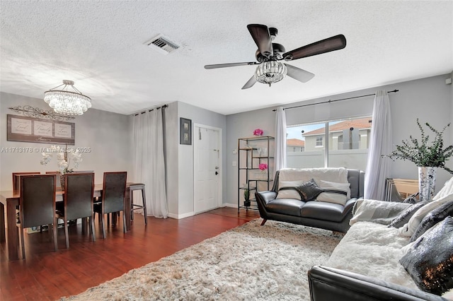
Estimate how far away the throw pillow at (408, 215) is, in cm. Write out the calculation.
Edges: (388, 226), (428, 201)
True size ≈ 44.8 cm
Size in the image = √((428 - 388)² + (226 - 201)²) = 47 px
Focal length ≈ 210 px
Depth = focal length × true size / size in the image = 210 × 44.8 / 47 = 200.2 cm
